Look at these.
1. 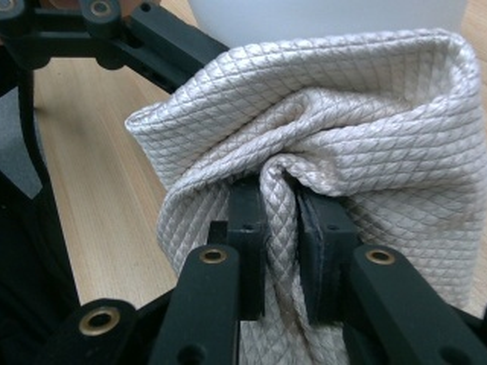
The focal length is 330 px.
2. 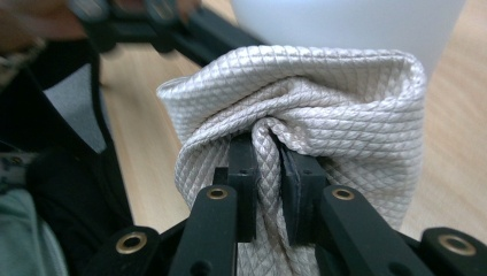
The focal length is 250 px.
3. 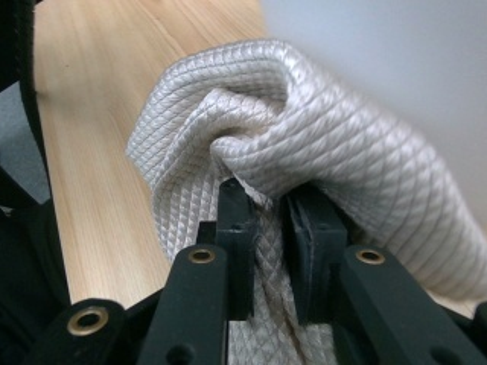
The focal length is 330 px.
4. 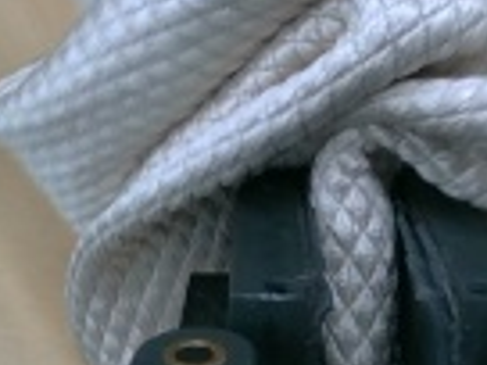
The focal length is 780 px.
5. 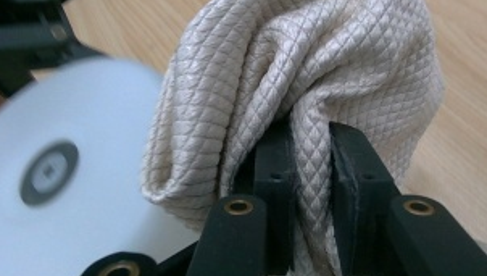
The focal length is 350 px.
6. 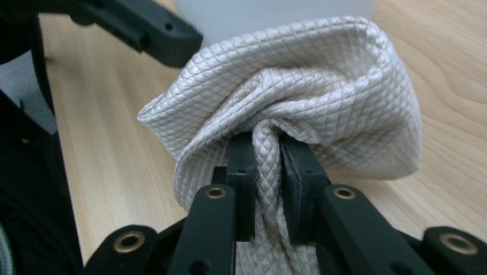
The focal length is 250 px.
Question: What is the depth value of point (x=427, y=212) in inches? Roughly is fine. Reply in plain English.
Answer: That's 5 in.

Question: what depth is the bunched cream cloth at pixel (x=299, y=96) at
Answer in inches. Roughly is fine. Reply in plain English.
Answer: The depth is 3 in.

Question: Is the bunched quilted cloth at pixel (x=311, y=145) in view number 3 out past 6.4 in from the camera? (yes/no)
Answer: No

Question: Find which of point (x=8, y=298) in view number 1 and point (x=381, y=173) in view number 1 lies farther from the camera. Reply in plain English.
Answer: That's point (x=8, y=298) in view number 1.

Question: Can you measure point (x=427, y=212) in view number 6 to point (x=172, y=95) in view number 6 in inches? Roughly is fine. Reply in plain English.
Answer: That's roughly 5 in.

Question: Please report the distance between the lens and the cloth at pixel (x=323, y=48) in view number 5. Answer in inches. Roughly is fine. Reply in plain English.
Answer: Estimated at 3 in.

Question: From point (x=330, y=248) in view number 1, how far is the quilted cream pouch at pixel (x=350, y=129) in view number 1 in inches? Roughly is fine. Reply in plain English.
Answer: Looks like 1 in.

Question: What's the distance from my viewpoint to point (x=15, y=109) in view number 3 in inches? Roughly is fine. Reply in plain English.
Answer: It's roughly 59 in from the lens.

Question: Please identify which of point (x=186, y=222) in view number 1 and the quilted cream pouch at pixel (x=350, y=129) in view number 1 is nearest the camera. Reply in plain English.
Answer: Looks like the quilted cream pouch at pixel (x=350, y=129) in view number 1.

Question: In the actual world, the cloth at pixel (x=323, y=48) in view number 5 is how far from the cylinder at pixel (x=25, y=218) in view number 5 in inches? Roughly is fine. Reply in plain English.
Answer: It's about 4 in.

